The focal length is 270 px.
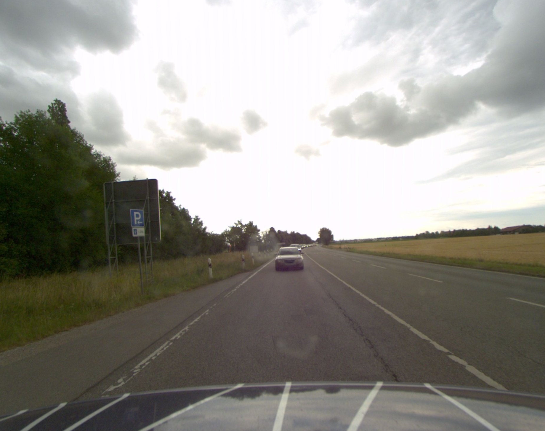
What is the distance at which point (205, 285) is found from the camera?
11835 mm

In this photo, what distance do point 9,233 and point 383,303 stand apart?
17939 mm

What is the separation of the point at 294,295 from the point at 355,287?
2647 millimetres

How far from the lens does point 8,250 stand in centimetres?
1329

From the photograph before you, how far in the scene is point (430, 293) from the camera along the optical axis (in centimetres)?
792

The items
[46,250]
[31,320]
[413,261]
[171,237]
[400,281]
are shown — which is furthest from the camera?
[171,237]

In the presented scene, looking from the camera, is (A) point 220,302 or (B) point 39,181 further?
(B) point 39,181

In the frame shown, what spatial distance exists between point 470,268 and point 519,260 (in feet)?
19.3

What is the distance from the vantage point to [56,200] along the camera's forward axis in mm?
16016

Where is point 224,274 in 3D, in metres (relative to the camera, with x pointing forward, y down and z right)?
(16.36, 3.64, -2.88)

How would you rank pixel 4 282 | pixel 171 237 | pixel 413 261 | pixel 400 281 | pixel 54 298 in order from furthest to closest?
pixel 171 237 > pixel 413 261 > pixel 4 282 > pixel 400 281 > pixel 54 298

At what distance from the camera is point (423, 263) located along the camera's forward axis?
18.9 m

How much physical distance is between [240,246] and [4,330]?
238 feet

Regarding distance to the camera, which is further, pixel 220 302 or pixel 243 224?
pixel 243 224

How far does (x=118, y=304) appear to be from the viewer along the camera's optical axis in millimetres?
8280

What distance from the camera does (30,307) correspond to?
767cm

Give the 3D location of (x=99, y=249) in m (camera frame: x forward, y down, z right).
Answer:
(19.55, 2.46, -12.04)

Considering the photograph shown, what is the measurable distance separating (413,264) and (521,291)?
10.5 meters

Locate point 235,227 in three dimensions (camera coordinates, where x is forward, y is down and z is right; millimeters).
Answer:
(78642, 3703, -10134)

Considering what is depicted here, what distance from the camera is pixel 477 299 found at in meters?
6.93

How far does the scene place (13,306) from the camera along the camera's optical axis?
804 centimetres

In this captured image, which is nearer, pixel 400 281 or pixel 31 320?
pixel 31 320

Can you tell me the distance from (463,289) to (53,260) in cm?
2026
